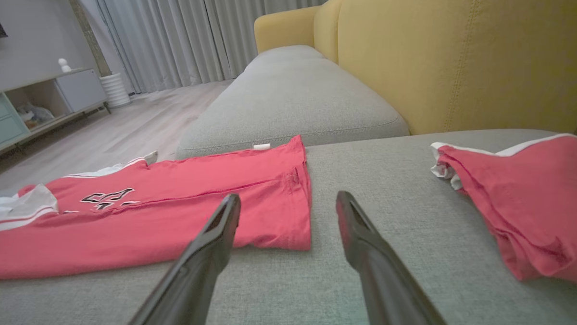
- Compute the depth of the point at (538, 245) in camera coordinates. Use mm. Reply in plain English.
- Seen from the camera, the point at (538, 245) lies at a depth of 129 mm.
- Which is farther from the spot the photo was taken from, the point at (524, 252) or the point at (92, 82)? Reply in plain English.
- Between the point at (92, 82) and the point at (524, 252), the one that lies farther from the camera is the point at (92, 82).
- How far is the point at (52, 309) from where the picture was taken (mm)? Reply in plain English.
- The point at (52, 309) appears at a camera distance of 157 mm.
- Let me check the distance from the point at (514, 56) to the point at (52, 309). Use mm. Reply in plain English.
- The point at (514, 56) and the point at (52, 309) sit about 654 mm from each other.
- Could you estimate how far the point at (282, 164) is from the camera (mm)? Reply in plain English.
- The point at (282, 164) has a depth from the camera of 301 mm.
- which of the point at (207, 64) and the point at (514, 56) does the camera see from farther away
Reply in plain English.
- In terms of distance to the camera, between the point at (207, 64) and the point at (514, 56) the larger belongs to the point at (207, 64).
